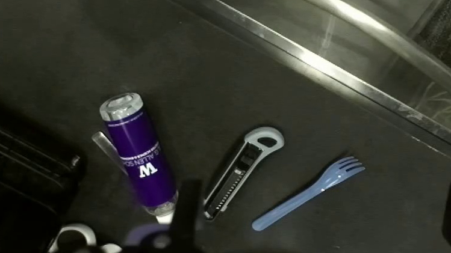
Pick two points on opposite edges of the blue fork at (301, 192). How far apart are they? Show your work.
Physical span ~ 18.1 cm
Edge pixels: (251, 223), (358, 160)
Span in pixels = sqrt((358 - 251)**2 + (223 - 160)**2) = 124 px
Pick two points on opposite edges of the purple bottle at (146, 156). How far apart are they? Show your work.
Physical span ~ 4.9 cm
Edge pixels: (124, 166), (161, 151)
Span in pixels = sqrt((161 - 124)**2 + (166 - 151)**2) = 40 px
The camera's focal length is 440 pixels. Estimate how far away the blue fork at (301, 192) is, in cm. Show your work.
Depth = focal length * physical span / span in pixels = 440 * 18.1 / 124 = 64.2 cm
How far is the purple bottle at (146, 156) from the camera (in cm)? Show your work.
Depth = focal length * physical span / span in pixels = 440 * 4.9 / 40 = 53.9 cm
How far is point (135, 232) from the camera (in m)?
0.687
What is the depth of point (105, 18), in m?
0.519
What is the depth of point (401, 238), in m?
0.645
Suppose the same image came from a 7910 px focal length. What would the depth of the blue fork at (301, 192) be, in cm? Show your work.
Depth = focal length * physical span / span in pixels = 7910 * 18.1 / 124 = 1154.6 cm
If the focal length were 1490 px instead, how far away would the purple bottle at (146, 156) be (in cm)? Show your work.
Depth = focal length * physical span / span in pixels = 1490 * 4.9 / 40 = 182.5 cm
